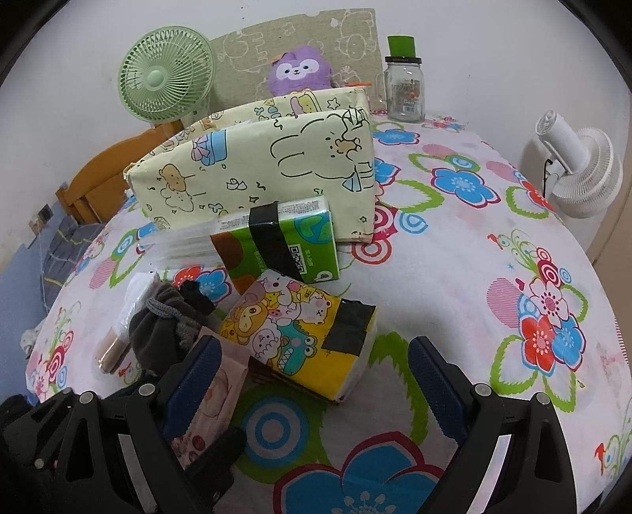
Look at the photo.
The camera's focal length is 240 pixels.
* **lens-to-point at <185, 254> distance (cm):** 19
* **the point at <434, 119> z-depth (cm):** 41
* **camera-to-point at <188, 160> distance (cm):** 14
